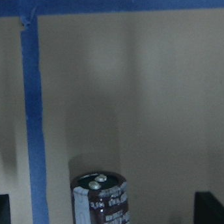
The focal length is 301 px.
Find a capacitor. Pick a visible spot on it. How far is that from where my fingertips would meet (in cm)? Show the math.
Where the fingertips would meet: pixel (99, 199), depth: about 16.0 cm
Capacitor: pixel (100, 211), depth: about 14.9 cm
Ahead = object depth - fingertip depth = 14.9 - 16.0 = -1.1 cm
Right of the fingertips: about 0.0 cm
Down from the fingertips: about 0.1 cm
Straight-line distance = sqrt(ahead^2 + right^2 + down^2) = sqrt((-1.1)^2 + 0.0^2 + 0.1^2) = 1.1 cm
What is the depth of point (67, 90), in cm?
17.1
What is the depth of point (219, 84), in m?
0.17
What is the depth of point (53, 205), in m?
0.18
